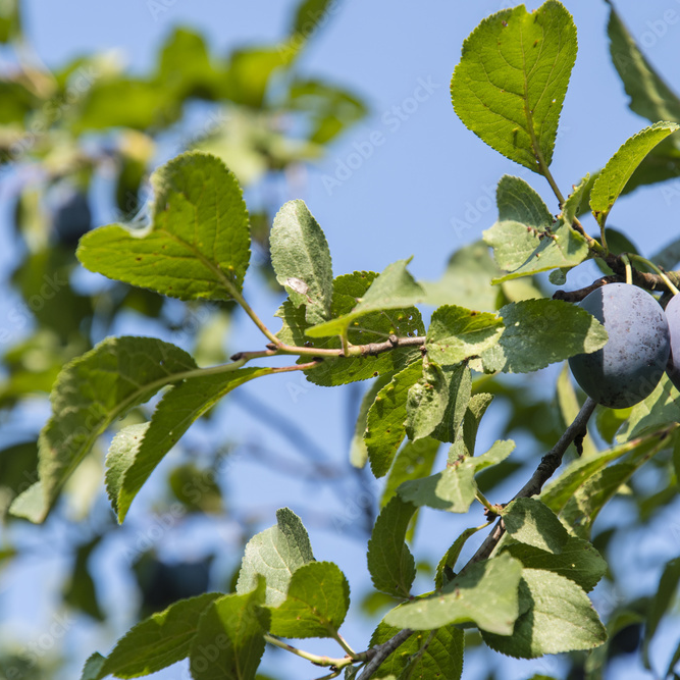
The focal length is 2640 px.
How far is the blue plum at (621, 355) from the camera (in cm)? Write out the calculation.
Edge pixels: (619, 282), (619, 408)
Real size ≈ 3.8 cm
Apparent size = 408 - 282 = 126 px
Distance from the camera = focal length × real size / apparent size = 2640 × 3.8 / 126 = 79.6 cm
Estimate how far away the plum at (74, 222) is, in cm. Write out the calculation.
Edge pixels: (73, 195), (72, 246)
Real size ≈ 3.9 cm
Apparent size = √((73 - 72)² + (246 - 195)²) = 51 px
Distance from the camera = focal length × real size / apparent size = 2640 × 3.9 / 51 = 201.9 cm
